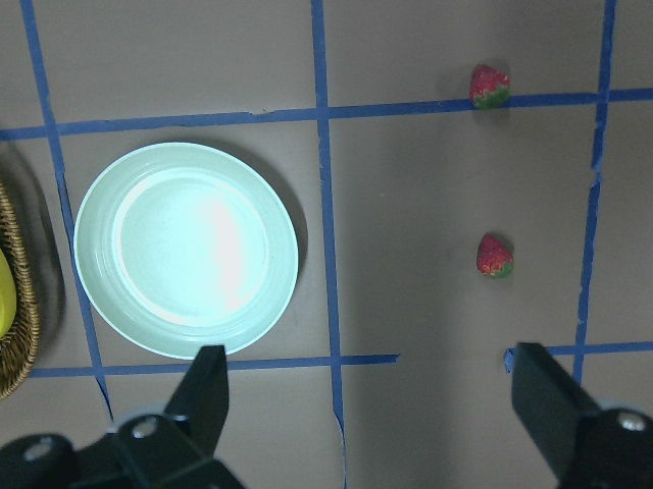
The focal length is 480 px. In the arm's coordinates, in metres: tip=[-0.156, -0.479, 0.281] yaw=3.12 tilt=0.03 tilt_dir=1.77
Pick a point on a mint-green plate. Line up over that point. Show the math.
Mint-green plate: at (187, 239)
Spot straight below the gripper: (352, 214)
Offset right in the picture ≈ -0.152 m
Offset up in the picture ≈ -0.020 m
Picture right, in the arm's axes = (cos(yaw), sin(yaw)) = (cos(3.12), sin(3.12)) = (-1.000, 0.022)
Picture up, in the arm's axes = (-sin(yaw), cos(yaw)) = (-0.022, -1.000)
Move = offset right × picture right + offset up × picture up = -0.152 × (-1.000, 0.022) + (-0.020) × (-0.022, -1.000) = (0.152, 0.017) m
Target = tip + move = (-0.156, -0.479) + (0.152, 0.017) = (-0.004, -0.462) m
Length of the move = √(0.152² + 0.017²) = 0.153 m
Lined up already (within 0.02 m)? 0.153 ≥ 0.02, so no
